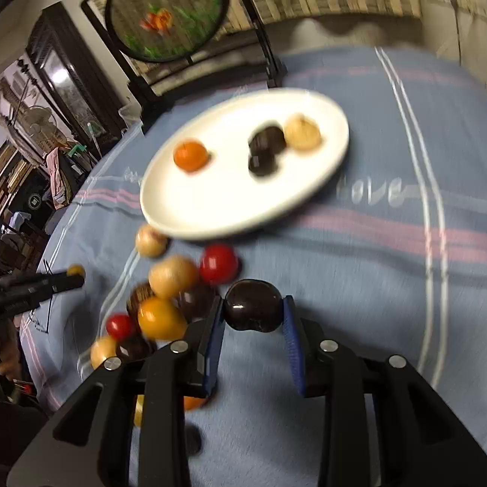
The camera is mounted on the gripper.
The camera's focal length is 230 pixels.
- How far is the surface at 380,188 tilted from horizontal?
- ~0 degrees
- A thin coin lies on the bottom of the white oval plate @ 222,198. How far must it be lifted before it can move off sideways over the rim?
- ~1.2 inches
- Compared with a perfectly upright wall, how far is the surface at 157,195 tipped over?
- ~45 degrees
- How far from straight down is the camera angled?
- ~40 degrees
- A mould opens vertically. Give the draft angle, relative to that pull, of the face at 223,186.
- ~88 degrees
